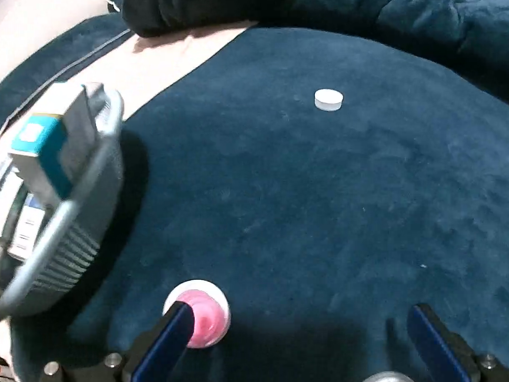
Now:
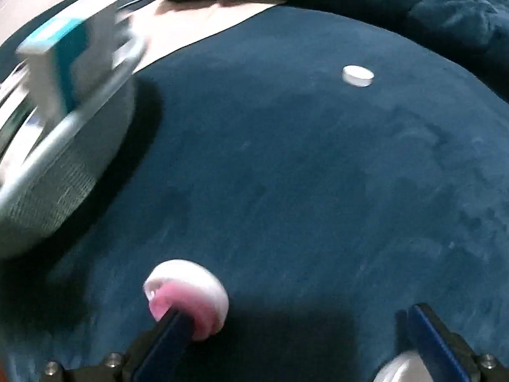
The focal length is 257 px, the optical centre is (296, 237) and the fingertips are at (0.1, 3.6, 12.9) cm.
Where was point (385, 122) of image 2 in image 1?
[359, 145]
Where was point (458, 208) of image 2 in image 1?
[432, 223]
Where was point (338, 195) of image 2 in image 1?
[317, 227]
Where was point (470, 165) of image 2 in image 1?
[446, 175]
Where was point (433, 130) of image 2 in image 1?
[407, 145]
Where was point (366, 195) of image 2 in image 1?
[340, 226]
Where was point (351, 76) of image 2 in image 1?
[322, 102]
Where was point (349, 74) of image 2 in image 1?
[320, 101]
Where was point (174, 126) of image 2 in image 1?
[161, 181]
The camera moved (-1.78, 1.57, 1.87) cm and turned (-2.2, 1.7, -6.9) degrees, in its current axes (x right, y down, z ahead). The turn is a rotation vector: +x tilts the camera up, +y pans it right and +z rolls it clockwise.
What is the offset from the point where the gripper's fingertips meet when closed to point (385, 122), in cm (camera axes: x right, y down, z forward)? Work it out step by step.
Same point in image 1: (359, 145)
Lens distortion: too large to triangulate
Depth ≈ 19.5 cm
Right of the camera ≈ 7.6 cm
Down from the camera ≈ -9.8 cm
Offset = (right, down, depth) − fingertips = (7.6, -9.8, 19.5) − (0.1, 3.6, 12.9) = (7.5, -13.4, 6.6) cm
Between the fingers? no
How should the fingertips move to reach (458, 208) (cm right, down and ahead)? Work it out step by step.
Same point in image 1: (432, 223)
Lens distortion: too large to triangulate
Depth ≈ 15.7 cm
Right of the camera ≈ 11.6 cm
Down from the camera ≈ -2.1 cm
Offset = (right, down, depth) − fingertips = (11.6, -2.1, 15.7) − (0.1, 3.6, 12.9) = (11.5, -5.7, 2.8) cm
Between the fingers? no
